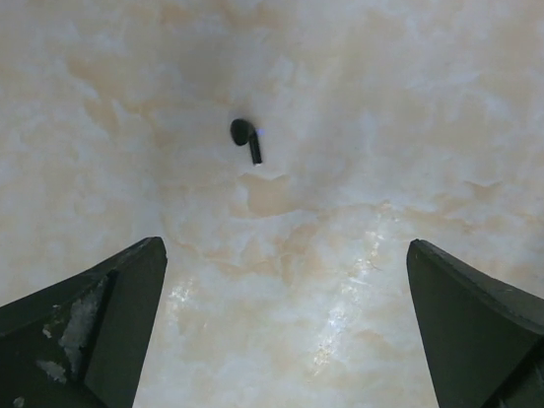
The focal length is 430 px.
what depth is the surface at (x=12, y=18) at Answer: Roughly 245 mm from the viewpoint.
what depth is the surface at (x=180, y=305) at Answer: Roughly 285 mm from the viewpoint.
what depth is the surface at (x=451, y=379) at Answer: Roughly 108 mm from the viewpoint.
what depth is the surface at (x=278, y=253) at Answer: Roughly 285 mm from the viewpoint.
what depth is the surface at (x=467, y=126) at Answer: Roughly 279 mm from the viewpoint.
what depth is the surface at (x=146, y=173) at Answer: Roughly 267 mm from the viewpoint.
